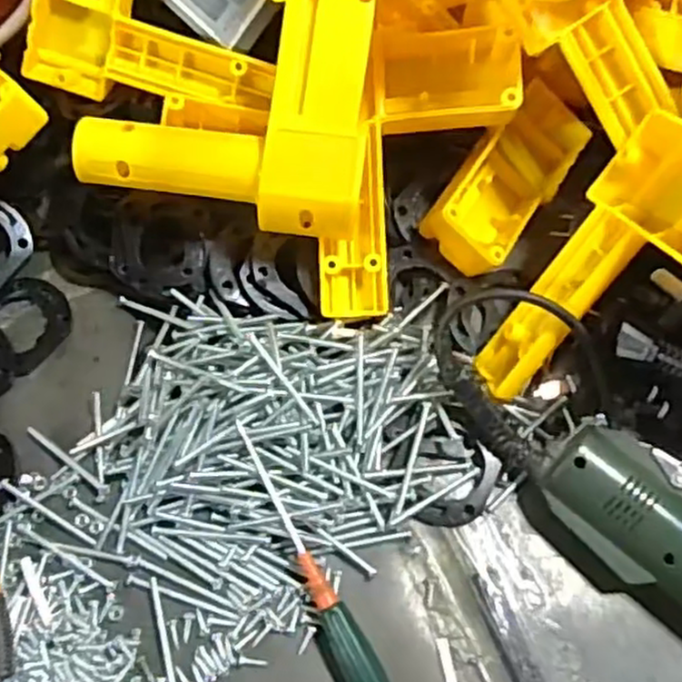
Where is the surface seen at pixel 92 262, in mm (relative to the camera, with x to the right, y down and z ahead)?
(-144, -45, 402)

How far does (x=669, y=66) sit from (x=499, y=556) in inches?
9.82

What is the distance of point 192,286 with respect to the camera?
392 mm

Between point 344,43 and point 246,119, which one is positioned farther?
point 246,119

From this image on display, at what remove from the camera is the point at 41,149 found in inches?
16.40

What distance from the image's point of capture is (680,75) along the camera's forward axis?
1.197ft

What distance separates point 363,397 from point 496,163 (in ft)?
0.536

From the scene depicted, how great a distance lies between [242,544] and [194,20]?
28.8 cm

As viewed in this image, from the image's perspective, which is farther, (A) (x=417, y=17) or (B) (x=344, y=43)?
(A) (x=417, y=17)

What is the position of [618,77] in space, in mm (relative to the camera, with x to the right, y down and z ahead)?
(133, -128, 367)

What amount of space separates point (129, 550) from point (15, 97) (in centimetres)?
23.8

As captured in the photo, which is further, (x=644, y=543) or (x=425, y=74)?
(x=425, y=74)

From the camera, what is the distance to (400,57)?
15.20 inches

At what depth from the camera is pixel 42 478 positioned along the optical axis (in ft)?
1.164

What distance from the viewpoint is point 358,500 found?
0.350 metres

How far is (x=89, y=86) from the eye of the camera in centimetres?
40.9

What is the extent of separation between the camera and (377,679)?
0.315 m

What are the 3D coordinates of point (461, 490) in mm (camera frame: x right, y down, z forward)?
(58, 75, 364)

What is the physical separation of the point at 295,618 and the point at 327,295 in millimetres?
159

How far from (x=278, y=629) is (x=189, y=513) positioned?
6.9 centimetres

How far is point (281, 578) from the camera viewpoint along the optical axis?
34.1 centimetres
